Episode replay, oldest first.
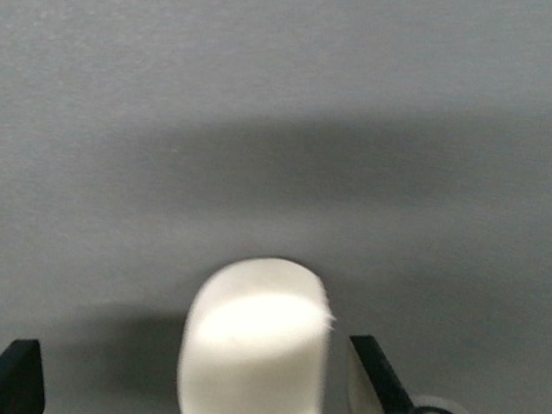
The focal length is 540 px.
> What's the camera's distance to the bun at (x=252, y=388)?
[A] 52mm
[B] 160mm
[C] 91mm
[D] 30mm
B
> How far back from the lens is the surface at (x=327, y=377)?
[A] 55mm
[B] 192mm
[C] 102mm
B
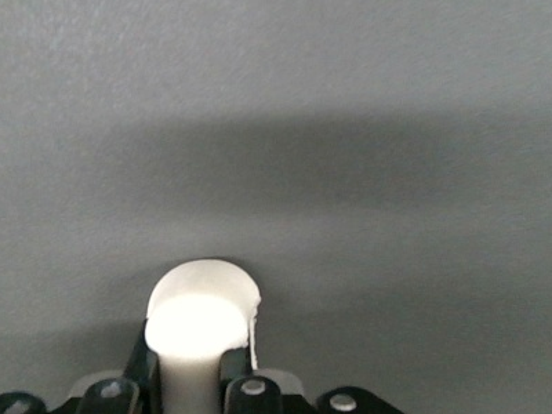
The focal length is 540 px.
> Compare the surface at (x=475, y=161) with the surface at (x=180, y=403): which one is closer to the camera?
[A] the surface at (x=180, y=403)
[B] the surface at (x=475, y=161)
A
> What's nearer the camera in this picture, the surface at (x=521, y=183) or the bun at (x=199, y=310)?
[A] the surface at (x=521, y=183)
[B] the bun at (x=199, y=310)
B
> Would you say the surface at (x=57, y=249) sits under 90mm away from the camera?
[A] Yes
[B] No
B
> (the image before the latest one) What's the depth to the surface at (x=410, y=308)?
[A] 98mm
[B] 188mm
B
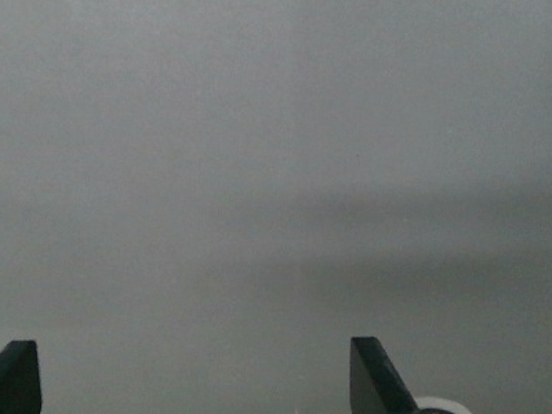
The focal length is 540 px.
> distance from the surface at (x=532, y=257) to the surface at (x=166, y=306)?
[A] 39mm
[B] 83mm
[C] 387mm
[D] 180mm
C
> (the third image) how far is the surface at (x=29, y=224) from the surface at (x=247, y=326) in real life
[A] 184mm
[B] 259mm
B
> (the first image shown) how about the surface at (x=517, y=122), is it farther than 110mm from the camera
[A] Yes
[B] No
A
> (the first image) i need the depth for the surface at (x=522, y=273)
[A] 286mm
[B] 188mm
B
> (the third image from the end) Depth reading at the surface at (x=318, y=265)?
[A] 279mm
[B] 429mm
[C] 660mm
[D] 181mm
D
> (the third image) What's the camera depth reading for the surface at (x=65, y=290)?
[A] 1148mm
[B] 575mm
B
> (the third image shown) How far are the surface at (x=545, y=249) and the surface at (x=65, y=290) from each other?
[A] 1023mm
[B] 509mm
B
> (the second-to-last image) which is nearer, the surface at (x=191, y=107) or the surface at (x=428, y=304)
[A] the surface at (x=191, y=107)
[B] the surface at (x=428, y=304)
A
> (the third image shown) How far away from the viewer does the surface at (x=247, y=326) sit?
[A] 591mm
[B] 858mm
A
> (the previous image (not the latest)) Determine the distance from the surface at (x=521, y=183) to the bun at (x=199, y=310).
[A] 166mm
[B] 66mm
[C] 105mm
C
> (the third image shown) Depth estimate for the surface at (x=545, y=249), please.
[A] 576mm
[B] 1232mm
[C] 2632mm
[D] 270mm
A
